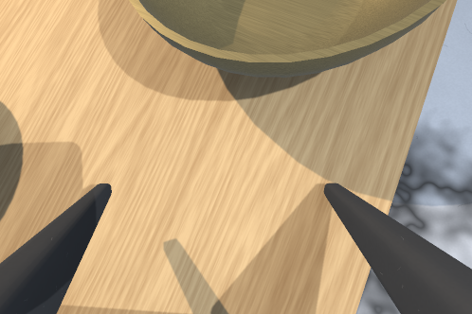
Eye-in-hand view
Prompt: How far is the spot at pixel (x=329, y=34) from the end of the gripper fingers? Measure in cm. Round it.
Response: 9 centimetres.

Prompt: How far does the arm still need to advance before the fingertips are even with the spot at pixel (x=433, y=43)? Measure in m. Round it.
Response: 0.03 metres.

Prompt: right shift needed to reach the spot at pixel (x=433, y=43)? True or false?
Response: True.

